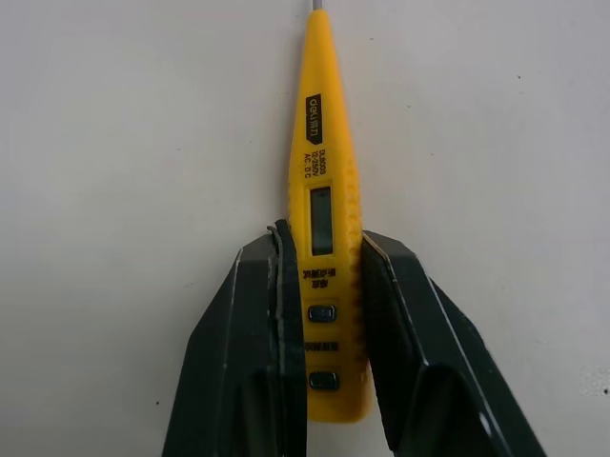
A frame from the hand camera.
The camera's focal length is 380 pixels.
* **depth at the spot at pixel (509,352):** 0.09 meters
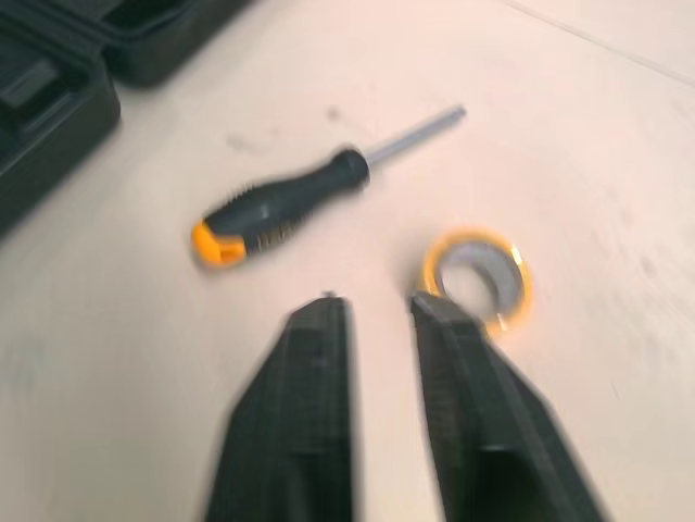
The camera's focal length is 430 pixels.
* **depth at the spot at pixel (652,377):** 0.18 meters
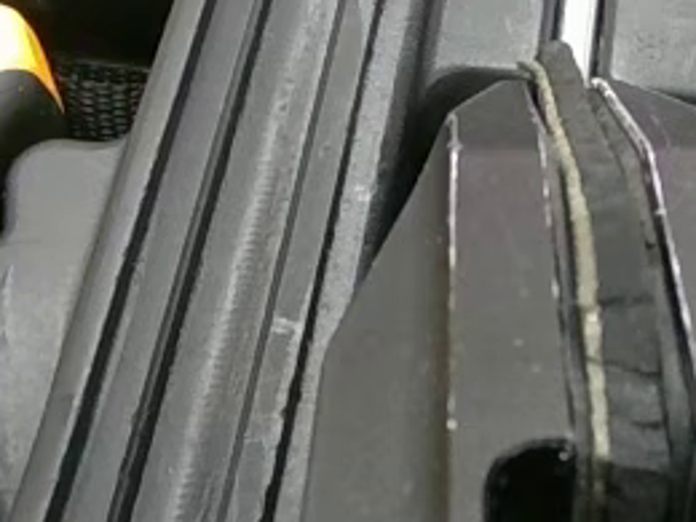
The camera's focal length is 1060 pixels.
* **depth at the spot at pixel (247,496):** 0.09 meters
